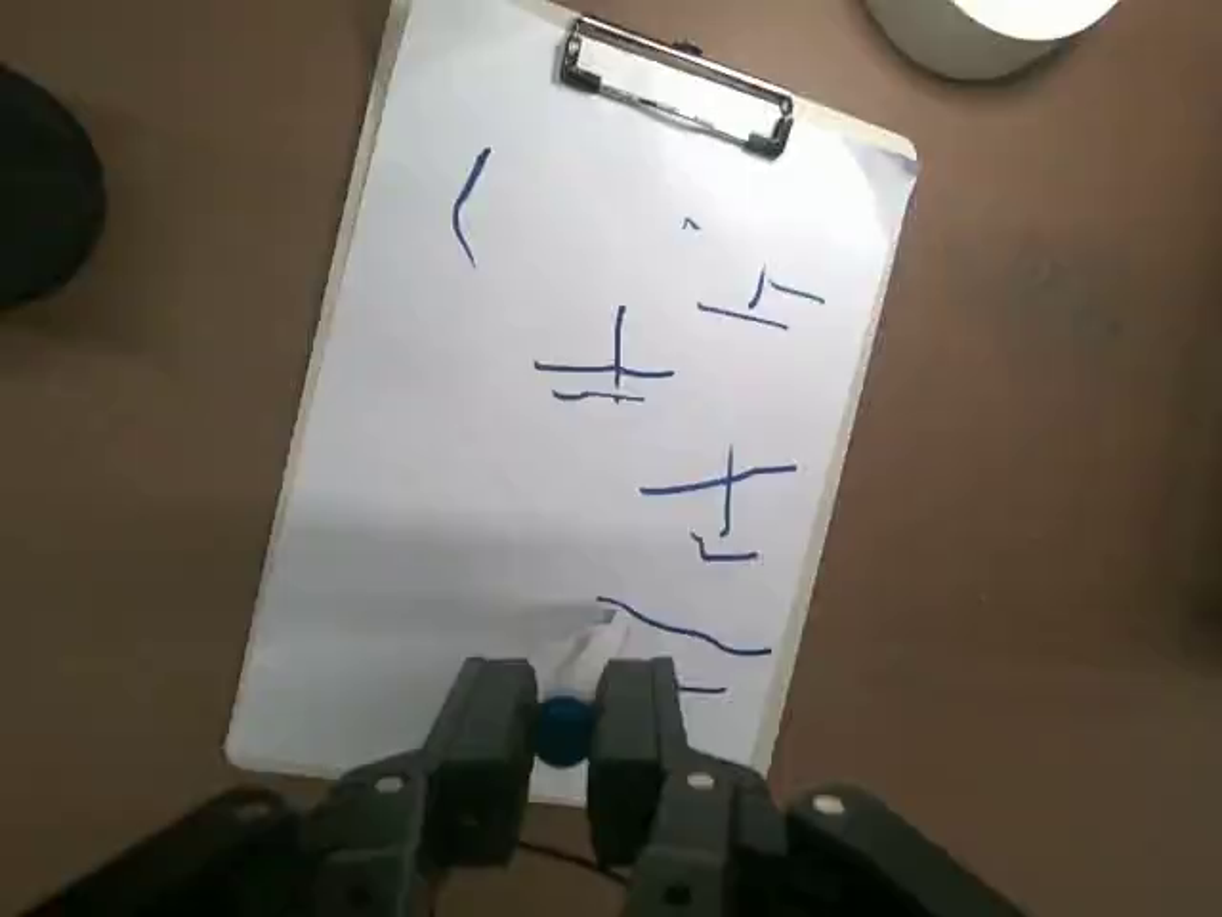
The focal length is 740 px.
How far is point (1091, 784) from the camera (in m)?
0.371
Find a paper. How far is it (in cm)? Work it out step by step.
Location: (592, 352)
Edges: (313, 369), (831, 497)
Apparent span = sqrt((831 - 313)^2 + (497 - 369)^2) = 534 px
Real span: about 21.7 cm
Depth = focal length * real span / apparent span = 740 * 21.7 / 534 = 30.1 cm
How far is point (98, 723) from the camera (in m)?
0.266
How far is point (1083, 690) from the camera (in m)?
0.364
